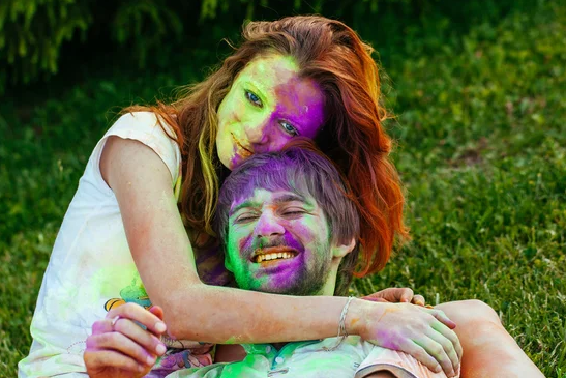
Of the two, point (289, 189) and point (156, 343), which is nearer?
point (156, 343)

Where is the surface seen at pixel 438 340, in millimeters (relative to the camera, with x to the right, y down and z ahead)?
(495, 481, 2763)

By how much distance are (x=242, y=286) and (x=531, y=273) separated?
59.8 inches

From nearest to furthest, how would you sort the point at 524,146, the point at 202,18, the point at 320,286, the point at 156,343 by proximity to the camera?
the point at 156,343 < the point at 320,286 < the point at 524,146 < the point at 202,18

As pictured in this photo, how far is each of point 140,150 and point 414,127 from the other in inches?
114

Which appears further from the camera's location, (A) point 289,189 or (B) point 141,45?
(B) point 141,45

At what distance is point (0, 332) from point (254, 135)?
1839 millimetres

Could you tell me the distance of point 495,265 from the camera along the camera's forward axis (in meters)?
4.10

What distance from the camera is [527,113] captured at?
18.5ft

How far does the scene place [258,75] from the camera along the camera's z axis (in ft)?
11.0

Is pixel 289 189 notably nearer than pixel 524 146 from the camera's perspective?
Yes

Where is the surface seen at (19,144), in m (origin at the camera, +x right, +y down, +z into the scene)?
(-1.91, -0.32, 6.23)

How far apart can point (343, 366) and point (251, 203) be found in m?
0.69

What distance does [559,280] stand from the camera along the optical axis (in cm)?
381

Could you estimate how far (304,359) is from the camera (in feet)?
9.55

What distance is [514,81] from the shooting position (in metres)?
5.93

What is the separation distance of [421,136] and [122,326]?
3.49 metres

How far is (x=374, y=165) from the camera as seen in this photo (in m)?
3.49

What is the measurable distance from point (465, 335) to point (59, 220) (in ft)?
10.0

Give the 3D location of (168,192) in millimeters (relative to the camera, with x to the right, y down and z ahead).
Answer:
(-410, 11, 3086)

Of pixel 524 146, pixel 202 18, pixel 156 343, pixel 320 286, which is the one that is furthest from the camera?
pixel 202 18

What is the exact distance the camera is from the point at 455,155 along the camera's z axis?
5.35 meters

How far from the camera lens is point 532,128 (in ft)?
17.7
